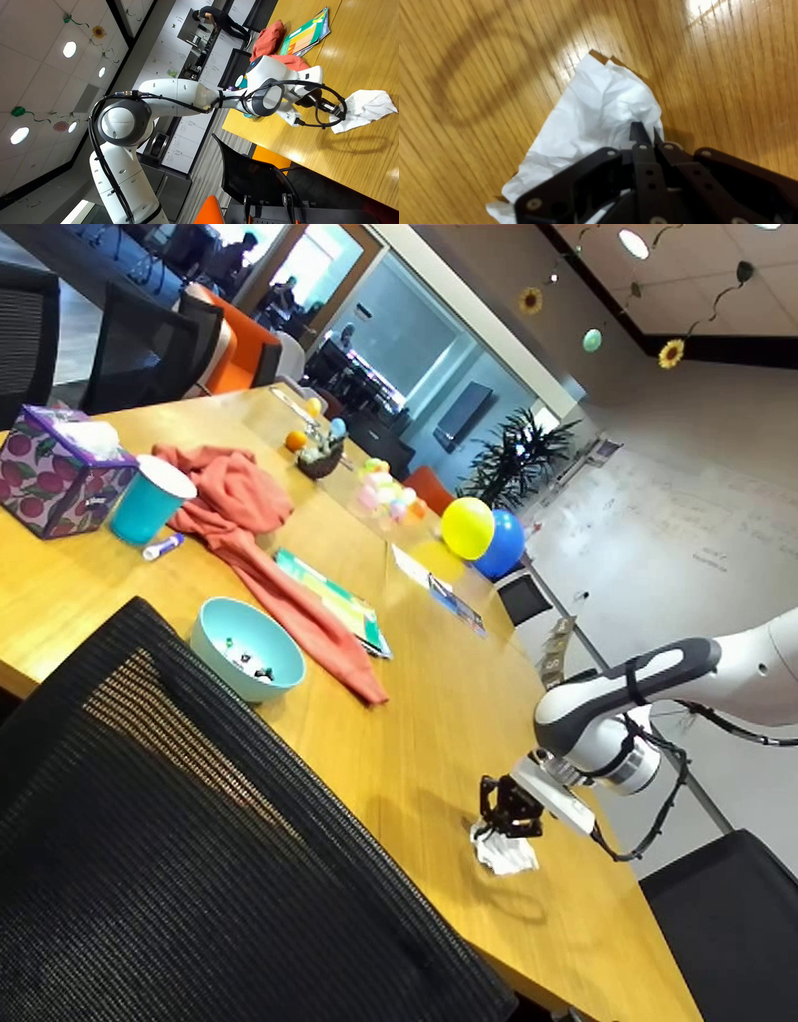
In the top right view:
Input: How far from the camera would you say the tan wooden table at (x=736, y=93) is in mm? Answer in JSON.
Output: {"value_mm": 163}
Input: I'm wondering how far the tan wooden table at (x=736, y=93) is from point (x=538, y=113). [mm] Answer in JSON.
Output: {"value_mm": 145}
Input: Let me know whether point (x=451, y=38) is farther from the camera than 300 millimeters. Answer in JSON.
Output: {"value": false}
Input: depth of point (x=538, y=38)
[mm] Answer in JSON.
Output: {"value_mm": 157}
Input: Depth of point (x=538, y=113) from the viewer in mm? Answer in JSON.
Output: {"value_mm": 176}
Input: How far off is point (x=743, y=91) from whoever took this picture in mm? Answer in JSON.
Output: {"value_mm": 162}
